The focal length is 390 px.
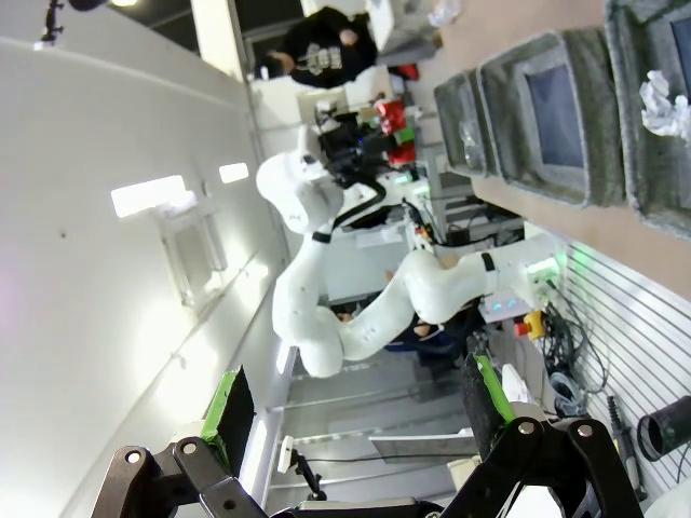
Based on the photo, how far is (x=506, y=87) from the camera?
0.604m

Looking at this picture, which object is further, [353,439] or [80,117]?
[353,439]

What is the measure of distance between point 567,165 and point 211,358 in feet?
10.342

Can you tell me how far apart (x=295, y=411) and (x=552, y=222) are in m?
4.112

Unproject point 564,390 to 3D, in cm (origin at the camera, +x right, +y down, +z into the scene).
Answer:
(60.7, 33.5, 92.7)

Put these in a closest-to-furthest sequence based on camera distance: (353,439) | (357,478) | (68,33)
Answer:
(68,33) → (357,478) → (353,439)

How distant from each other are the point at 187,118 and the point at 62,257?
2583 millimetres

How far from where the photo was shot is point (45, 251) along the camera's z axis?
5.322 feet

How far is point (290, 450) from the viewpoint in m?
0.666

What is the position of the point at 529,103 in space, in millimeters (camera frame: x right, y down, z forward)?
(322, -283, 585)

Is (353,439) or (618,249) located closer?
(618,249)

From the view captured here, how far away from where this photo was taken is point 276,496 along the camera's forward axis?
2953mm

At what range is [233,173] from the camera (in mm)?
4929

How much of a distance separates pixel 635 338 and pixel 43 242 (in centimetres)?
234.1

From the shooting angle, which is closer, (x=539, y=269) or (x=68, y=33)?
(x=539, y=269)

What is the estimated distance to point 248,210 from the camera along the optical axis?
5.235 m

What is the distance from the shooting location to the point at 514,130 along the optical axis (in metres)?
0.627

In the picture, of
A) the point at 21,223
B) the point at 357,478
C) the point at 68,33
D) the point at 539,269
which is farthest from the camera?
the point at 357,478

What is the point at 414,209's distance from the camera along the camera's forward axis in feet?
8.948

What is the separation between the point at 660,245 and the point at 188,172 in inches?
151.60

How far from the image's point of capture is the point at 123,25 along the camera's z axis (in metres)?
2.665

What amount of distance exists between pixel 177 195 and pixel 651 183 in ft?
11.560

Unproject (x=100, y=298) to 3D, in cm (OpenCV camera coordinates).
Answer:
(-140.8, 17.9, 200.8)
